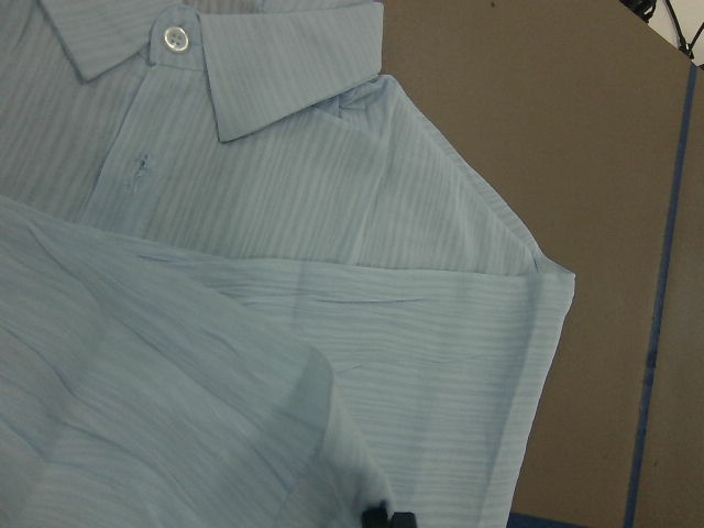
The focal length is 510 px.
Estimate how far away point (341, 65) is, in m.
0.284
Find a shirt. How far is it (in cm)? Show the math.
Location: (277, 175)
Endpoints: (37, 263), (553, 263)
Size in pixels = 553 - 37 = 516 px
Actual size ≈ 29.8 cm
Depth = focal length * actual size / size in pixels = 510 * 29.8 / 516 = 29.5 cm
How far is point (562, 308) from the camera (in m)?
0.328
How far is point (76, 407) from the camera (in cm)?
21.5
